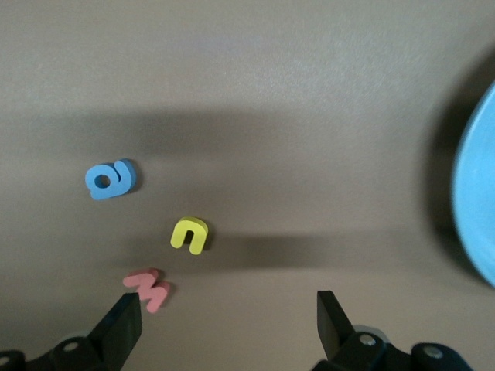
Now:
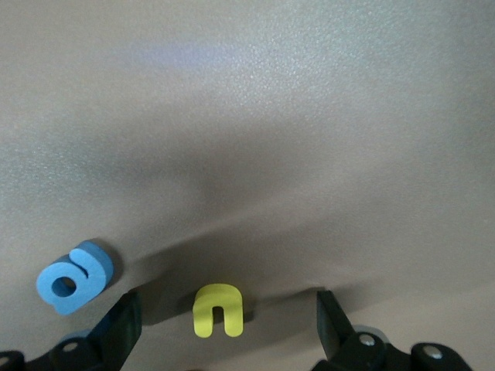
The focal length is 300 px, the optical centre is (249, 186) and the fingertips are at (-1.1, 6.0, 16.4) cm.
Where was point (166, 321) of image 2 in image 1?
[154, 230]
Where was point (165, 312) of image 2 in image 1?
[156, 222]
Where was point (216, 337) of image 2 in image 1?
[182, 251]
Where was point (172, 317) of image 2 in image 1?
[160, 228]
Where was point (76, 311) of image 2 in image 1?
[103, 201]
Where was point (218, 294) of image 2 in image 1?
[193, 223]
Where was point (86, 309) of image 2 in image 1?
[110, 201]
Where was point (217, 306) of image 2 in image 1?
[190, 230]
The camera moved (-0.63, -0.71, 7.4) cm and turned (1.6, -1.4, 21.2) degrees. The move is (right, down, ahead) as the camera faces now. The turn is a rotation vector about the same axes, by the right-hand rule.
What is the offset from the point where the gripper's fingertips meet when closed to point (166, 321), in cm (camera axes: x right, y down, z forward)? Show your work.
Same point in image 1: (154, 230)
Lens distortion: small
Without the rotation = (154, 230) rotated by (-1.6, 1.4, -21.2) degrees = (185, 268)
Shift in y = 268 − 321 = -53 px
Pixels from centre = 268 − 186 = 82 px
Depth = (focal length × move down − pixels from centre × move ahead) / shift = (300 × (-0.71) − 82 × 7.4) / (-53) = (-213 − 606.8) / (-53) = -819.8 / (-53) = 15.5 cm
Right of the camera = (x − centre x) × depth / focal length = (166 − 249) × 15.5 / 300 = -4.3 cm
Down from the camera = (y − centre y) × depth / focal length = (321 − 186) × 15.5 / 300 = 7.0 cm
Offset = (right, down, depth) − fingertips = (-4.3, 7.0, 15.5) − (-1.1, 6.0, 16.4) = (-3.2, 1.0, -0.9) cm
Between the fingers? maybe
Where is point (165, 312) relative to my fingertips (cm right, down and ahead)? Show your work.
Same point in image 1: (156, 222)
Lens distortion: small
Without the rotation = (156, 222) rotated by (-1.6, 1.4, -21.2) degrees = (184, 260)
Shift in y = 260 − 312 = -52 px
Pixels from centre = 260 − 186 = 74 px
Depth = (focal length × move down − pixels from centre × move ahead) / shift = (300 × (-0.71) − 74 × 7.4) / (-52) = (-213 − 547.6) / (-52) = -760.6 / (-52) = 14.6 cm
Right of the camera = (x − centre x) × depth / focal length = (165 − 249) × 14.6 / 300 = -4.1 cm
Down from the camera = (y − centre y) × depth / focal length = (312 − 186) × 14.6 / 300 = 6.1 cm
Offset = (right, down, depth) − fingertips = (-4.1, 6.1, 14.6) − (-1.1, 6.0, 16.4) = (-3.0, 0.1, -1.8) cm
Between the fingers? maybe
